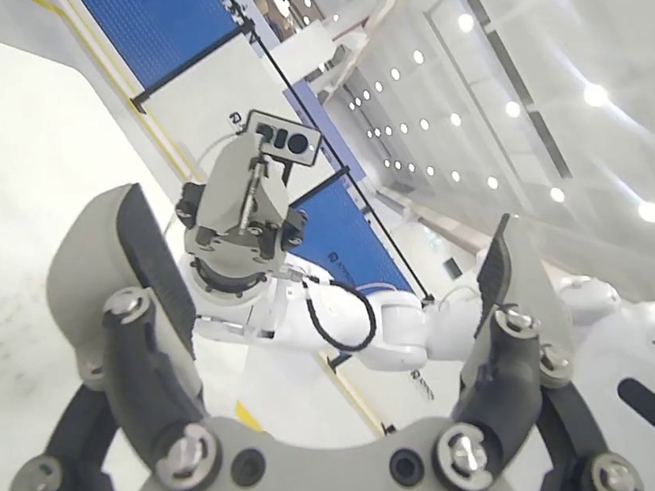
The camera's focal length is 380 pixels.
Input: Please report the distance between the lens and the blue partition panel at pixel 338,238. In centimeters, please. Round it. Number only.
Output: 339
